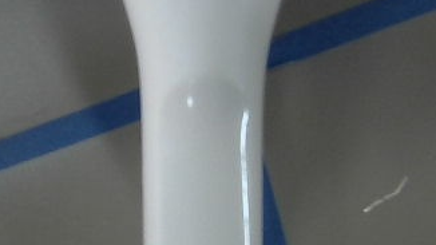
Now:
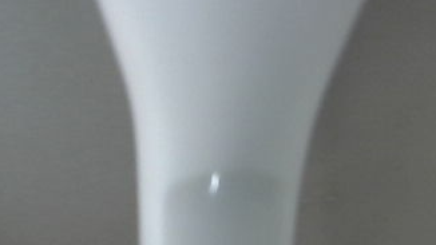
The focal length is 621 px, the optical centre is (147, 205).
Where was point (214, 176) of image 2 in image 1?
moved
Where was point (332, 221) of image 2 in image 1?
out of view
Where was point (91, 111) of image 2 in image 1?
out of view
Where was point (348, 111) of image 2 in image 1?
out of view
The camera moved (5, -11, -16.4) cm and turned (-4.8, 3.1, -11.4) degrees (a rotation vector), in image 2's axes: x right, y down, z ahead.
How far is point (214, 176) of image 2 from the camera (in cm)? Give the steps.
In image 1: it moved, so can't triangulate
Depth ≈ 11.5 cm
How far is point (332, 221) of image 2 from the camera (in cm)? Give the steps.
In image 1: out of view, so can't triangulate
Depth ≈ 31.0 cm
